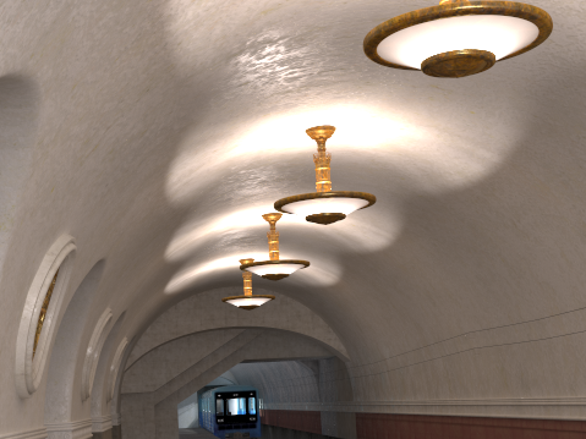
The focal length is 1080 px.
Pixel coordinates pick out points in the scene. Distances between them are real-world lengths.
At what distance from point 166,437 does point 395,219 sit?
14113 millimetres

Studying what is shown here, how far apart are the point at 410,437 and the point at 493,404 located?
541cm

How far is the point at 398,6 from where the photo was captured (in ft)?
25.1

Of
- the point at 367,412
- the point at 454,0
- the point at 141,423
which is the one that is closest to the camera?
the point at 454,0

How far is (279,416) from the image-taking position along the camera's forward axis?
4239 cm

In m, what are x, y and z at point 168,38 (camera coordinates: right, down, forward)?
(-0.73, -1.05, 6.39)

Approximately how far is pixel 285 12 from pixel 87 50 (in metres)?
2.17

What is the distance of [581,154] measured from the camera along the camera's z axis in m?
9.38

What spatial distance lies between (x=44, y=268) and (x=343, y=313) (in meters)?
15.6

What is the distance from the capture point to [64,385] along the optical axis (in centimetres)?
1192

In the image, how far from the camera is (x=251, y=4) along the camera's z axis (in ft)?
22.2

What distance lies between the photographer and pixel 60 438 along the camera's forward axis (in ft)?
38.8

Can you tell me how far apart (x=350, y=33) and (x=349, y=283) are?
1202 cm

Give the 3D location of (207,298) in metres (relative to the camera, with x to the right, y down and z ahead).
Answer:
(-1.97, 1.83, 24.84)

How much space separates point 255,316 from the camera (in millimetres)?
24901

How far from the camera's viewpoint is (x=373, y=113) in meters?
10.3

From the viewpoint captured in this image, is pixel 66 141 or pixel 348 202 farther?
pixel 348 202

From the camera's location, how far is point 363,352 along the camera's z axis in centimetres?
2318

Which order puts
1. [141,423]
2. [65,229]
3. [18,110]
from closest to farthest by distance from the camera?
[18,110]
[65,229]
[141,423]

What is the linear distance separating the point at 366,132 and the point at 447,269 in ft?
14.0

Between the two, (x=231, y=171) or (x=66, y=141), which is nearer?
(x=66, y=141)

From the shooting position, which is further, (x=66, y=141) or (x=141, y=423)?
(x=141, y=423)

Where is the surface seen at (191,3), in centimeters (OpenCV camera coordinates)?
(-57, -120, 613)
